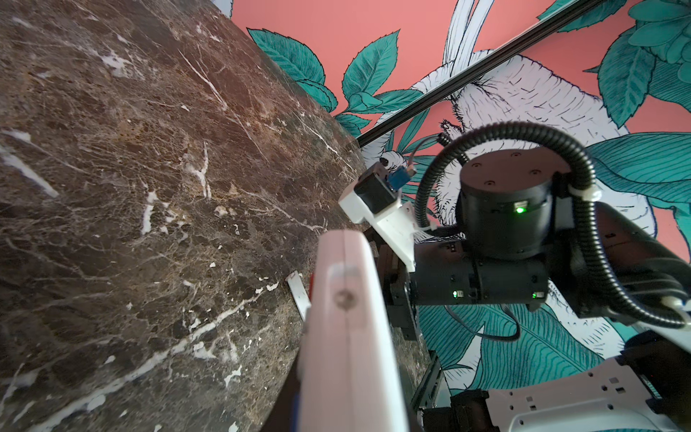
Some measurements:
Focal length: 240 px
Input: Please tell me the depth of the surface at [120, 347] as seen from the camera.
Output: Somewhere near 6.4 inches.
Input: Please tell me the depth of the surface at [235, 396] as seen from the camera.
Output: Somewhere near 8.3 inches.
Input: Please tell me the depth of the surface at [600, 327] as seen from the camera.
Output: Somewhere near 22.8 inches.
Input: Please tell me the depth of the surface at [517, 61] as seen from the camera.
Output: Somewhere near 29.7 inches.
